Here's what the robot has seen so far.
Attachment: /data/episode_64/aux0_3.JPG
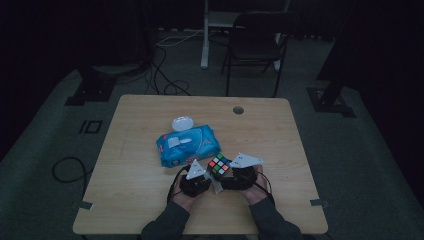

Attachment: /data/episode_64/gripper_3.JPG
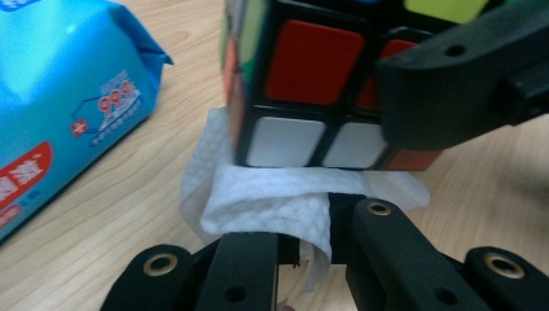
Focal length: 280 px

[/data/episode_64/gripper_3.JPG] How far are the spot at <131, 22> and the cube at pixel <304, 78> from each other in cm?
About 12.8 cm apart.
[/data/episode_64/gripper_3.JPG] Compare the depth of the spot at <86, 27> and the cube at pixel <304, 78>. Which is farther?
The spot at <86, 27>, it's more distant.
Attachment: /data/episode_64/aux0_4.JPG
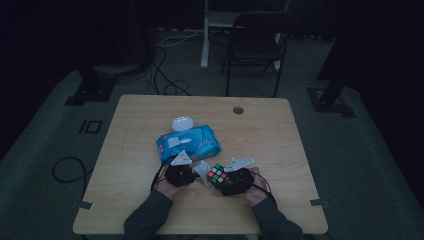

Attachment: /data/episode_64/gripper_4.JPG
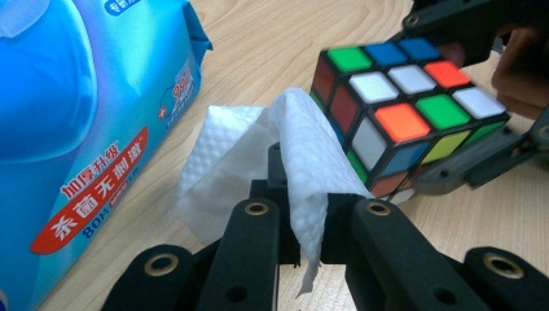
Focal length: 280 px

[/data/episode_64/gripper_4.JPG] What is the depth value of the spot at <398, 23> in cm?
Close to 33.4 cm.
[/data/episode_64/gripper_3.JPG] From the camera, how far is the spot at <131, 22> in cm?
Maybe 13.4 cm.
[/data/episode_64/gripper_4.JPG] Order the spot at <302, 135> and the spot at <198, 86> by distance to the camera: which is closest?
It's the spot at <302, 135>.
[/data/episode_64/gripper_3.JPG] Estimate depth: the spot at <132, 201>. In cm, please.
Approximately 13.4 cm.
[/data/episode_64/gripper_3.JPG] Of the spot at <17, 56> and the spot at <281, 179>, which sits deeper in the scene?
My answer is the spot at <17, 56>.
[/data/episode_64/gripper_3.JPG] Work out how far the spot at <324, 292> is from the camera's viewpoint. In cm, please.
It's roughly 12.1 cm from the lens.
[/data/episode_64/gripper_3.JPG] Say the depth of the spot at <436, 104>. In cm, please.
I'd estimate 4.3 cm.
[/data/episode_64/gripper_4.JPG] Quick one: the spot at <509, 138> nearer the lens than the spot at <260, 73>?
yes
